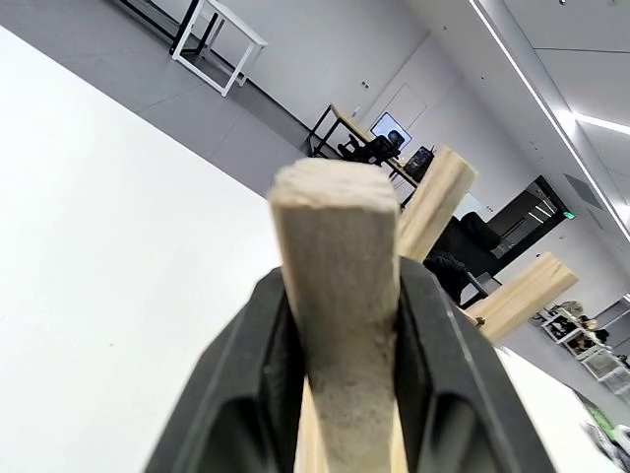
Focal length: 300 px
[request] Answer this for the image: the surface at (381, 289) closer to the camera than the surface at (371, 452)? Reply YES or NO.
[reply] YES
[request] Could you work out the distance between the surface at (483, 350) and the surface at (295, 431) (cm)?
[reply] ~4.7 centimetres
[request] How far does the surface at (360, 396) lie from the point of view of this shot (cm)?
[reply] ~7.7 centimetres
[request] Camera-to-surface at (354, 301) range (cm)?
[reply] ~6.4 centimetres
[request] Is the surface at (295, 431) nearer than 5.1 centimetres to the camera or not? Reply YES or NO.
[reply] NO
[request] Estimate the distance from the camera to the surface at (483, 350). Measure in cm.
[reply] ~5.8 centimetres
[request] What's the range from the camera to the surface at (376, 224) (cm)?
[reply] ~5.8 centimetres
